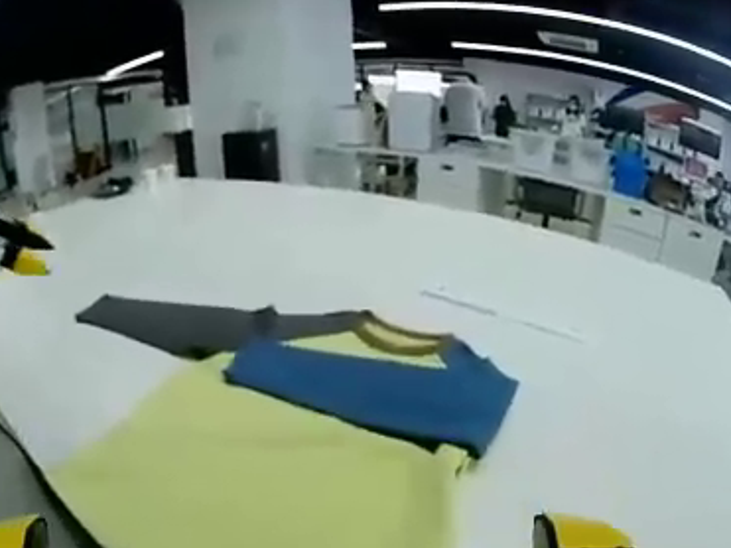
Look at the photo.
### The surface at (465, 14) closer than 900 centimetres to the lens?
Yes

### Taking depth into account, what's the distance between the surface at (389, 296) and the surface at (465, 14)? [cm] Round it.
620 centimetres

### Is it the case that the surface at (113, 241) lies farther from the camera than the surface at (333, 156)?
No

### Estimate depth: the surface at (570, 184). [cm] Round it.
217 centimetres

### Which one is more distant from the lens: the surface at (198, 361) or the surface at (389, 296)?
The surface at (389, 296)

### what depth is the surface at (540, 355) at
[cm] Round it.
53 centimetres

